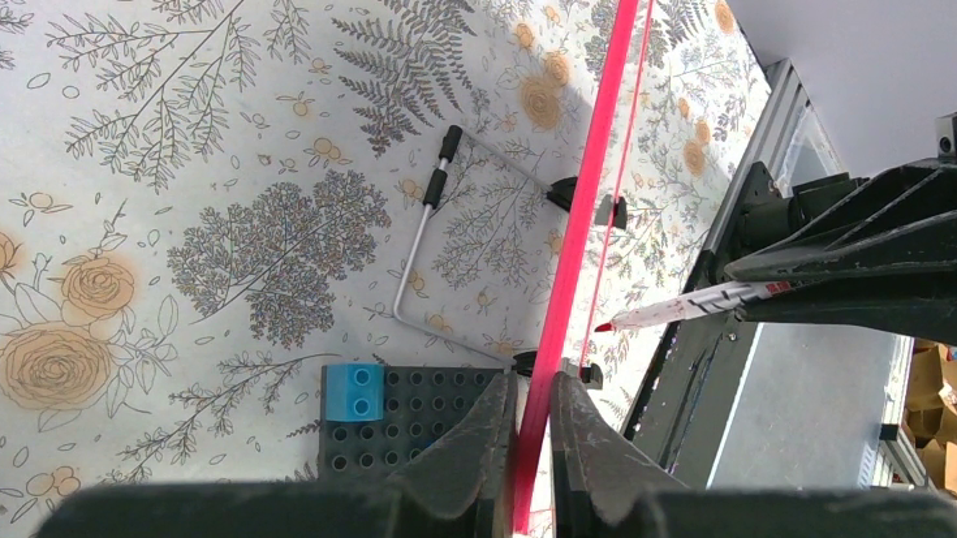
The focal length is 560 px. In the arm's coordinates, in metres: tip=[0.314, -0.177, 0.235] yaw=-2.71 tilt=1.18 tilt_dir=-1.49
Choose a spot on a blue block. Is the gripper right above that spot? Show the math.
Blue block: pixel (352, 381)
Going straight down, the gripper lands at: (292, 404)
Offset right in the picture ≈ 0.023 m
Offset up in the picture ≈ 0.014 m
Picture right, in the arm's axes = (cos(yaw), sin(yaw)) = (cos(-2.71), sin(-2.71)) = (-0.908, -0.418)
Picture up, in the arm's axes = (-sin(yaw), cos(yaw)) = (0.418, -0.908)
Move = offset right · picture right + offset up · picture up = 0.023 · (-0.908, -0.418) + 0.014 · (0.418, -0.908) = (-0.015, -0.022) m
New position = tip + move = (0.314, -0.177) + (-0.015, -0.022) = (0.299, -0.199) m
Length of the move = √((-0.015)² + (-0.022)²) = 0.027 m
Lined up (within 0.02 m)? 0.027 ≥ 0.02, so no
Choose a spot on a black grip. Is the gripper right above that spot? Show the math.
Black grip: pixel (451, 140)
Going straight down, the gripper lands at: (292, 404)
Offset right in the picture ≈ 0.090 m
Offset up in the picture ≈ 0.189 m
Picture right, in the arm's axes = (cos(yaw), sin(yaw)) = (cos(-2.71), sin(-2.71)) = (-0.908, -0.418)
Picture up, in the arm's axes = (-sin(yaw), cos(yaw)) = (0.418, -0.908)
Move = offset right · picture right + offset up · picture up = 0.090 · (-0.908, -0.418) + 0.189 · (0.418, -0.908) = (-0.003, -0.209) m
New position = tip + move = (0.314, -0.177) + (-0.003, -0.209) = (0.311, -0.386) m
Length of the move = √((-0.003)² + (-0.209)²) = 0.209 m
Lined up (within 0.02 m)? 0.209 ≥ 0.02, so no
